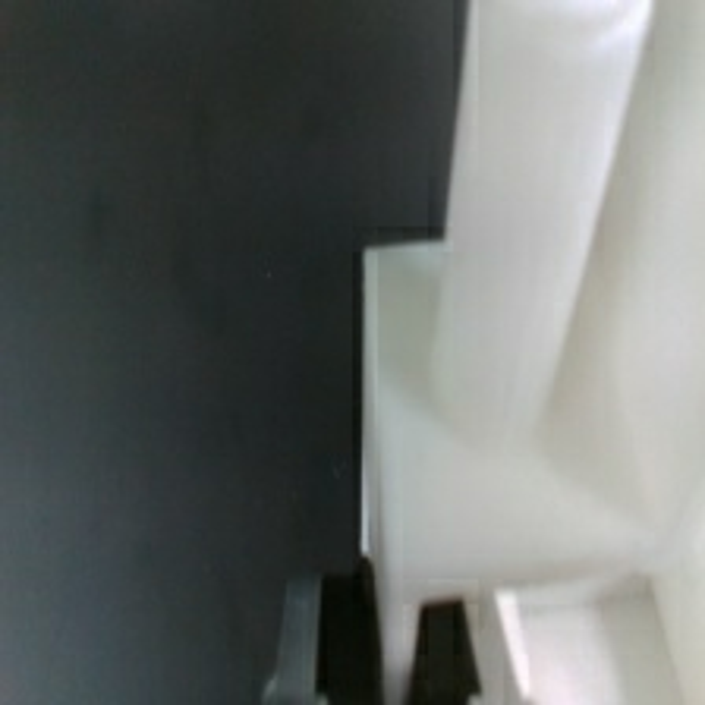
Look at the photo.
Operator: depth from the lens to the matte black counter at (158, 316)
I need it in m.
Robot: roughly 0.171 m
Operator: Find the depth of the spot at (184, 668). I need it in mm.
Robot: roughly 175 mm
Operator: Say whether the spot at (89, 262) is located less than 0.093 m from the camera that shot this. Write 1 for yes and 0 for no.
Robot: 0
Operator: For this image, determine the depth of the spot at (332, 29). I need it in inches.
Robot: roughly 6.7 in
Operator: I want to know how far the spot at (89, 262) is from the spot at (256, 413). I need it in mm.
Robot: roughly 63 mm
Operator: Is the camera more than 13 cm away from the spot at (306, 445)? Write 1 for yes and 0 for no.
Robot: 1
